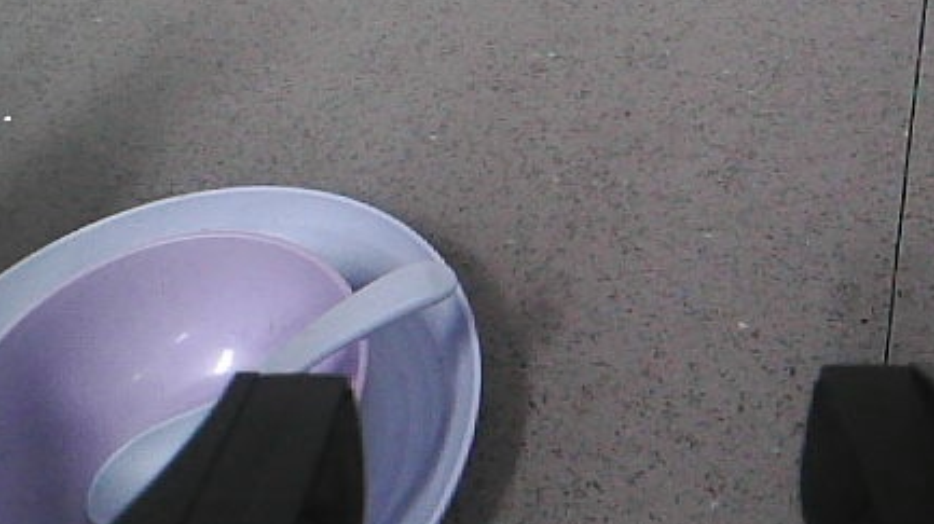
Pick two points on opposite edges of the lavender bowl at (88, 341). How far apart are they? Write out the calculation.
Actual size ≈ 6.1 cm
Edge pixels: (46, 298), (163, 419)
Size in pixels = √((163 - 46)² + (419 - 298)²) = 168 px
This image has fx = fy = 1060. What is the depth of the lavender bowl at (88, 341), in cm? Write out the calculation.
Distance from the camera = focal length × actual size / size in pixels = 1060 × 6.1 / 168 = 38.5 cm
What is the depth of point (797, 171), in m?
0.473
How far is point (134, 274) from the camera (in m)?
0.390
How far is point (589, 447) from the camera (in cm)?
38.0
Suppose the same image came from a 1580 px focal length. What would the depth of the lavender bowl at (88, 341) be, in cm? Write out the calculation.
Distance from the camera = focal length × actual size / size in pixels = 1580 × 6.1 / 168 = 57.4 cm
